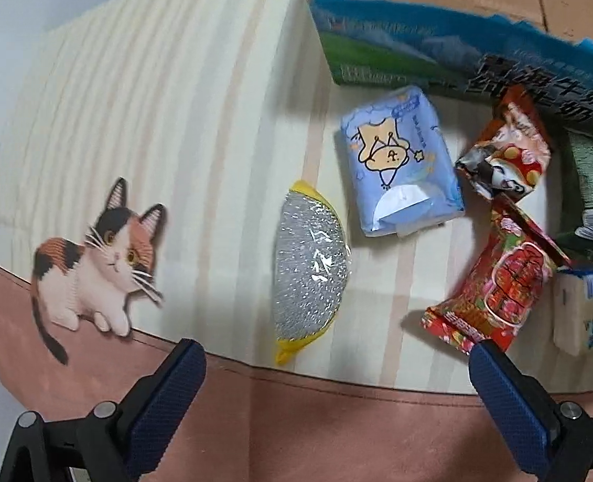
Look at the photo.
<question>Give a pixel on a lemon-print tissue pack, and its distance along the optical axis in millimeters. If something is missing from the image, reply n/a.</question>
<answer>n/a</answer>
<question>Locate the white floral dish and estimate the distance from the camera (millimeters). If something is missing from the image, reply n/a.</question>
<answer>n/a</answer>
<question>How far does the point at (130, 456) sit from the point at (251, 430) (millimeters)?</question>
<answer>220mm</answer>
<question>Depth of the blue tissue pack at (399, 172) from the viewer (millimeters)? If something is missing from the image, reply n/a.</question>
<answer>205mm</answer>
